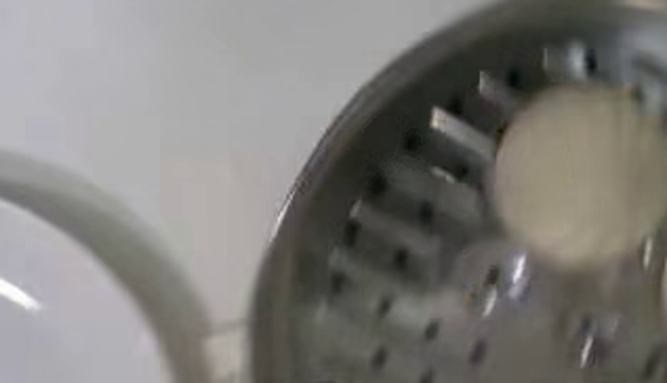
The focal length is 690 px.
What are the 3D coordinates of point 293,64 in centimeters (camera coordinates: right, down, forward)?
(-2.3, -7.8, 43.9)

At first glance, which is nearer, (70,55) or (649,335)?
(649,335)

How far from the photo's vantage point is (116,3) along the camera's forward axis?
43.8cm

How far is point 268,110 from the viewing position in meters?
0.443

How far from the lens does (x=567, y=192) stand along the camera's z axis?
10.67 inches

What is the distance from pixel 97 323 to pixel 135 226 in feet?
0.210

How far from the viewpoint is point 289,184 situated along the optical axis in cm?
44.9

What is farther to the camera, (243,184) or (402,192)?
(243,184)

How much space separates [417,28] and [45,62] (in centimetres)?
22.4

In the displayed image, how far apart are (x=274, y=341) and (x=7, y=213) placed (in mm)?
234

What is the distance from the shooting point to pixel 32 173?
1.487ft

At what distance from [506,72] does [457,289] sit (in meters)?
0.097

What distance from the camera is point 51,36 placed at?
44.2cm

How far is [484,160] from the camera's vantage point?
0.297 metres

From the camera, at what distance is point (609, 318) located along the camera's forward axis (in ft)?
0.989

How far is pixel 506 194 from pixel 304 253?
0.291 feet

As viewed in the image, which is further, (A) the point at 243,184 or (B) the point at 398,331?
(A) the point at 243,184

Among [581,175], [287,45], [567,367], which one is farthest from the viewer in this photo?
[287,45]

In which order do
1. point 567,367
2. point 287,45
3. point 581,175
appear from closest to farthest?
1. point 581,175
2. point 567,367
3. point 287,45

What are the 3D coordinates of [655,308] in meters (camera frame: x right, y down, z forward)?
(0.150, 0.054, 0.300)

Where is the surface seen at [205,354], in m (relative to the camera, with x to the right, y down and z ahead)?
(-0.083, 0.108, 0.466)

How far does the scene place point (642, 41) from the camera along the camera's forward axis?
0.280 m

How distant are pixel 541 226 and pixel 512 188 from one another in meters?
0.021
